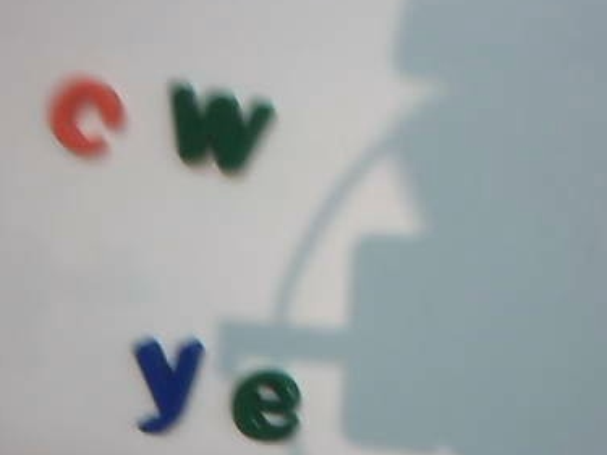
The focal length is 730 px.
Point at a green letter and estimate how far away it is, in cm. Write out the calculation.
Position in the image: (264, 402)
Opposite edges: (266, 371), (266, 441)
Apparent span = 441 - 371 = 70 px
Actual span ≈ 2.3 cm
Depth = focal length · actual span / apparent span = 730 · 2.3 / 70 = 24.0 cm
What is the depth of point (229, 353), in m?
0.238
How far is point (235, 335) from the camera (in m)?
0.236
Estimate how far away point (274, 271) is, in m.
0.230
